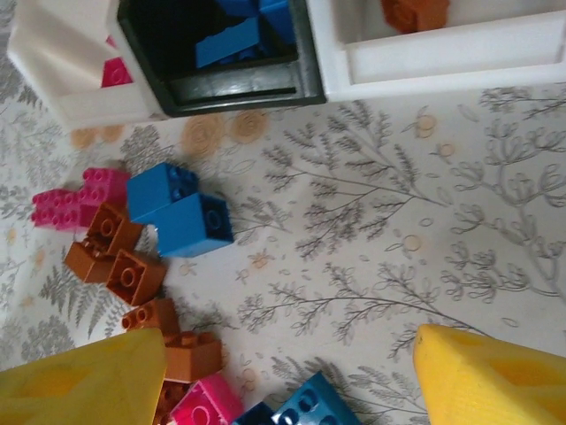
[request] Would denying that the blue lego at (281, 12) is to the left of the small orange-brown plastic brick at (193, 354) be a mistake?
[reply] no
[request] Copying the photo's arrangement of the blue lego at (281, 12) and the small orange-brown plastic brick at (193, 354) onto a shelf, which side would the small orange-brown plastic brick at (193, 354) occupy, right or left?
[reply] left
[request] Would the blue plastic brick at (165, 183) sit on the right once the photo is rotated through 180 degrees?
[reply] yes
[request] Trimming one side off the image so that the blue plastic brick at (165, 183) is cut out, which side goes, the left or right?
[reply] left
